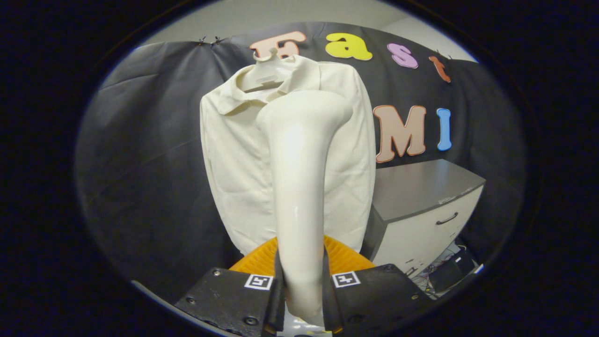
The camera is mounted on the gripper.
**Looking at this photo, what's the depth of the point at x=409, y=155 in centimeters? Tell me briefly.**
The camera sees the point at x=409, y=155 at a depth of 60.5 cm.

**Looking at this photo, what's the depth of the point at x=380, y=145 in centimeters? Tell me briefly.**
The camera sees the point at x=380, y=145 at a depth of 58.1 cm.

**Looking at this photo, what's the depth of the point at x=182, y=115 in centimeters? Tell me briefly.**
The camera sees the point at x=182, y=115 at a depth of 37.3 cm.

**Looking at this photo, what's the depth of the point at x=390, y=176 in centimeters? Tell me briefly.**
The camera sees the point at x=390, y=176 at a depth of 45.3 cm.

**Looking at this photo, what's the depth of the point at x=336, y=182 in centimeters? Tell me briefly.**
The camera sees the point at x=336, y=182 at a depth of 24.7 cm.

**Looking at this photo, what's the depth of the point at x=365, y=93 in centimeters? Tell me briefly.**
The camera sees the point at x=365, y=93 at a depth of 21.5 cm.

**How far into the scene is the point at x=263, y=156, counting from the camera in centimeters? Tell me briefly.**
Along the camera's viewing axis, the point at x=263, y=156 is 29.1 cm out.

